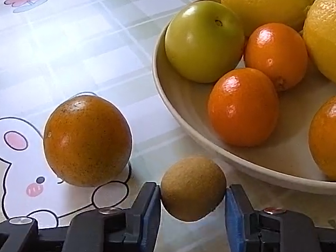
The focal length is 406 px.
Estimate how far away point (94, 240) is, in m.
0.086
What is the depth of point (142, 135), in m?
0.218
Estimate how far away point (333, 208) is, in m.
0.176
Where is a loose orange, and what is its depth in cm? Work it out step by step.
Pixel: (88, 147)
Opposite edges: (87, 94), (87, 186)
Apparent span = 186 − 94 = 92 px
Actual span ≈ 4.2 cm
Distance from the camera = focal length × actual span / apparent span = 406 × 4.2 / 92 = 18.5 cm
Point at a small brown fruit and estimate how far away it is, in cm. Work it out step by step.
Pixel: (193, 189)
Opposite edges: (175, 162), (209, 213)
Apparent span = √((209 − 175)² + (213 − 162)²) = 61 px
Actual span ≈ 2.3 cm
Distance from the camera = focal length × actual span / apparent span = 406 × 2.3 / 61 = 15.3 cm
